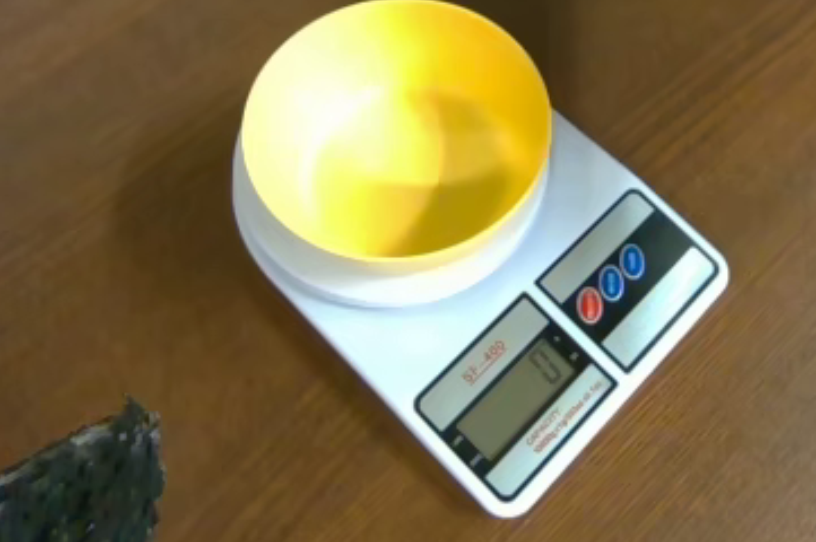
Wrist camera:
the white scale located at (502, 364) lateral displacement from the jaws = 3mm left
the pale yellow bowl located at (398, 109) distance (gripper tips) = 257mm
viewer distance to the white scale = 308mm
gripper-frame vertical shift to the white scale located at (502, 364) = 124mm down
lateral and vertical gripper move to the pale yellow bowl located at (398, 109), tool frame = 51mm left, 36mm down
